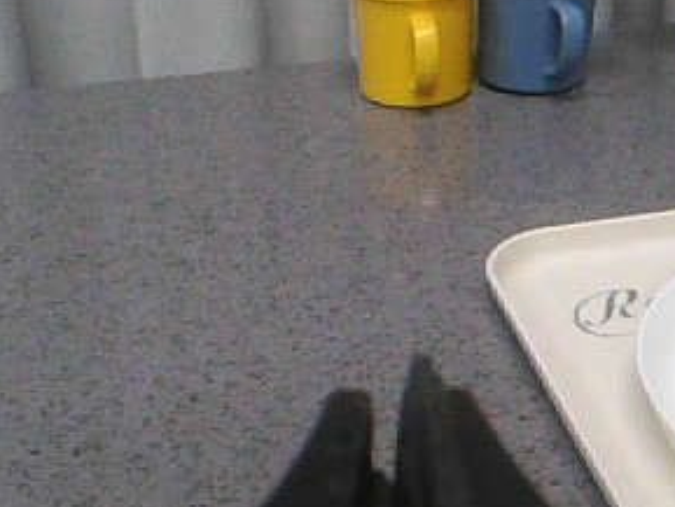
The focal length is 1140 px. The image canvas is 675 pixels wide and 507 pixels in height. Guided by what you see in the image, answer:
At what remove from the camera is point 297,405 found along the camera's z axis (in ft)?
1.332

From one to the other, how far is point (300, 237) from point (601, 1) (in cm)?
33.6

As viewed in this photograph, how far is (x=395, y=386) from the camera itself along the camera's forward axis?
16.24 inches

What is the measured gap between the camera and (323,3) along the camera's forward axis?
0.729 m

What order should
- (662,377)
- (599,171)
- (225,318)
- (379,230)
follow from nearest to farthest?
(662,377) → (225,318) → (379,230) → (599,171)

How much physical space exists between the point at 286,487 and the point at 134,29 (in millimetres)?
648

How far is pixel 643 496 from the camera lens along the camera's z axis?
13.80 inches

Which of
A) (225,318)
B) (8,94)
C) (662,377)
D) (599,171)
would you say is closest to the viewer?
(662,377)

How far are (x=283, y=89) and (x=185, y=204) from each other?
6.45 inches

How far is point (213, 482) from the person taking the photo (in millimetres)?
372

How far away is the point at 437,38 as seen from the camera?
0.619 meters

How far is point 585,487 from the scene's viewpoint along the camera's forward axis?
358 millimetres

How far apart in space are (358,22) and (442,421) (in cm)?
56.3

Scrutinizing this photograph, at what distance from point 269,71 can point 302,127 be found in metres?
0.102

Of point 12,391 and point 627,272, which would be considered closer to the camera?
point 12,391

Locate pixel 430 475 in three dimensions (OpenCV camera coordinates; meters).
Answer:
(0.008, 0.019, 0.099)

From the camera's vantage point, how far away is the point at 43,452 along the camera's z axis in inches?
15.43

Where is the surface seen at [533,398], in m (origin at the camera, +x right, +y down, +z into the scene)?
(0.069, 0.051, 0.400)

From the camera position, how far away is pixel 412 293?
0.469 metres

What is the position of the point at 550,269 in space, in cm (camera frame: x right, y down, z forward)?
(8.9, 0.7, 47.3)

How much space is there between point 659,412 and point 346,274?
0.168 m

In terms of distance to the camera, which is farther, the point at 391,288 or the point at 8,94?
the point at 8,94

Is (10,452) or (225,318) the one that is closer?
(10,452)
